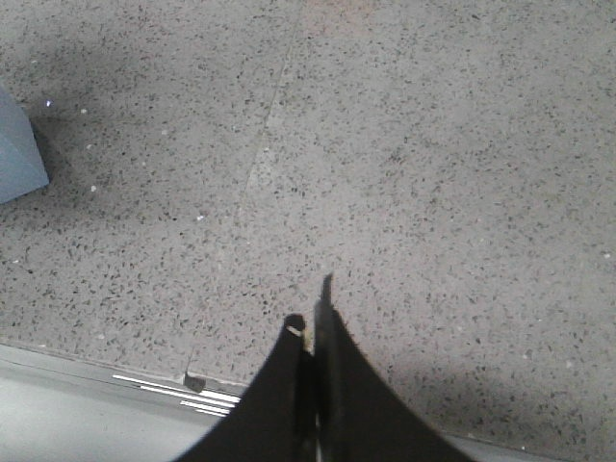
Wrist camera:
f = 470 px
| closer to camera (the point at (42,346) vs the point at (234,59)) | point at (42,346) |
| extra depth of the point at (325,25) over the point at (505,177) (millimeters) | 64 |
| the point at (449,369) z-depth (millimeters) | 228 |
